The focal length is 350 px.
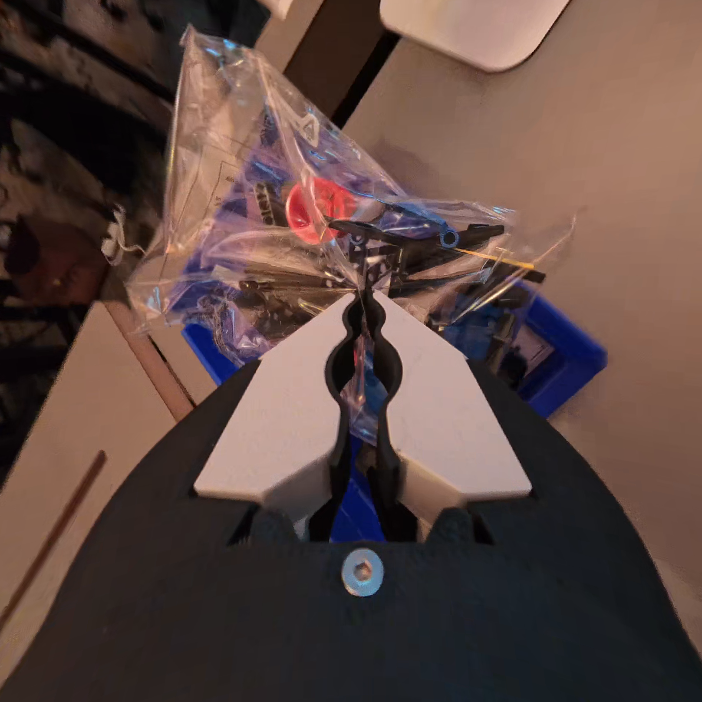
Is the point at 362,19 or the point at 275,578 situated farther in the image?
the point at 362,19

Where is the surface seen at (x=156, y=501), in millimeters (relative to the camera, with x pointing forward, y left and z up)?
(65, 34, -26)

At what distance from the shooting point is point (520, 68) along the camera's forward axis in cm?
26.7

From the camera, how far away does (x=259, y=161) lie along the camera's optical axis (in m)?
0.15

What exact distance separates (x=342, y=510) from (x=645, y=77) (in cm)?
41.0

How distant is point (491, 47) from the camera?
273 mm

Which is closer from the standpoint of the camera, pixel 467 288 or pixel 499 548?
pixel 499 548

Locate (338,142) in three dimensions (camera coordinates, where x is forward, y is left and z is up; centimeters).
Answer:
(15.4, 0.5, 9.5)

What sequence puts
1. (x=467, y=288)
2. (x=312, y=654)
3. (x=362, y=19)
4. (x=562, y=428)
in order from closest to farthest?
(x=312, y=654) → (x=467, y=288) → (x=562, y=428) → (x=362, y=19)

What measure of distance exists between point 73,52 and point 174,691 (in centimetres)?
291.8

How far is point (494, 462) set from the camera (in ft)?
0.23

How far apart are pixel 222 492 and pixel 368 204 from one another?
5.02 inches

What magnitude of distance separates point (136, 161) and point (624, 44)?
2.08m

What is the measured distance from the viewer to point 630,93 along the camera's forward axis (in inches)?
9.18

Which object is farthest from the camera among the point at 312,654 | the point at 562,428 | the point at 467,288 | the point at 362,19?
the point at 362,19

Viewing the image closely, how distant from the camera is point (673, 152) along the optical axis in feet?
0.73

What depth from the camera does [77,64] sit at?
73.08 inches

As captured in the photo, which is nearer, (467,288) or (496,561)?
(496,561)

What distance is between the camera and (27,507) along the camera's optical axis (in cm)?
64.5

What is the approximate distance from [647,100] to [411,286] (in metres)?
0.25

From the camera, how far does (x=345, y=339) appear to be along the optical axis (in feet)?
0.34

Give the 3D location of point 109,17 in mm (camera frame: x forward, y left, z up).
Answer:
(1799, 1274, 1770)

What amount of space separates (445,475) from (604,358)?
166 mm
